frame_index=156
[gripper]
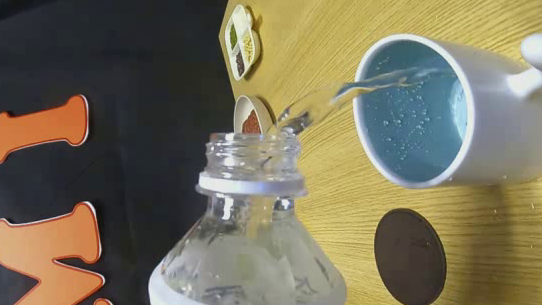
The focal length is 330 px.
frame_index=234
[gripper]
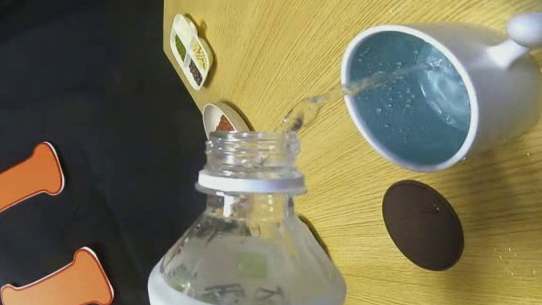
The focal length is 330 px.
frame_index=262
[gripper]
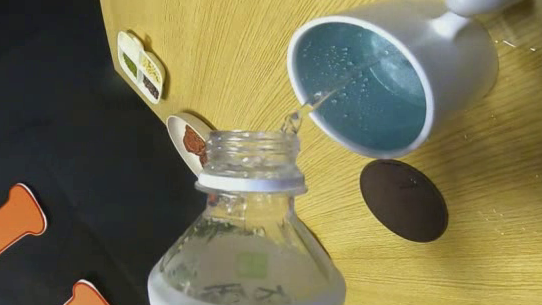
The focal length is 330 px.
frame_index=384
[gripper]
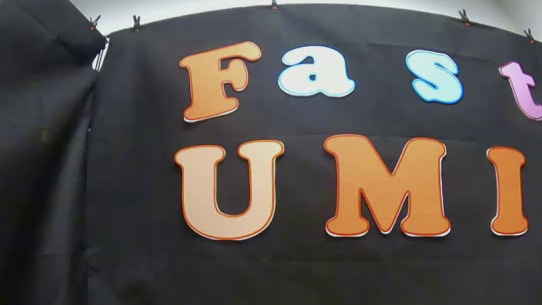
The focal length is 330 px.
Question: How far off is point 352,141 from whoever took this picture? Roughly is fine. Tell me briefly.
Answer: Roughly 89cm from the viewpoint.

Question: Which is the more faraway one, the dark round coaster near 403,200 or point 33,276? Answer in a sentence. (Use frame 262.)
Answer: Point 33,276 lies farther out.

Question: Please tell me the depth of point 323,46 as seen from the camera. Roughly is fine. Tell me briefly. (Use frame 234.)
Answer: Looks like 36cm.

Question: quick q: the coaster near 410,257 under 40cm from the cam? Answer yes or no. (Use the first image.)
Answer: Yes.

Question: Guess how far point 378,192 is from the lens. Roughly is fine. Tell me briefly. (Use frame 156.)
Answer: 36cm, roughly.

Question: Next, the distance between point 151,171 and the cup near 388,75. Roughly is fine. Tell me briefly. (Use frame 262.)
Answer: Roughly 64cm.

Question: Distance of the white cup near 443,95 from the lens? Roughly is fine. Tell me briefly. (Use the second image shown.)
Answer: Somewhere near 23cm.

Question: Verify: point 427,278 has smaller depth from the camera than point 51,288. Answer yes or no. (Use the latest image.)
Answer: No.

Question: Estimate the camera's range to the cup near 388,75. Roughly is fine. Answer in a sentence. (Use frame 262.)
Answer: It's roughly 23cm from the lens.

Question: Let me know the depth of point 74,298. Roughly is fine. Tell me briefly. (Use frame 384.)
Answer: Looks like 66cm.

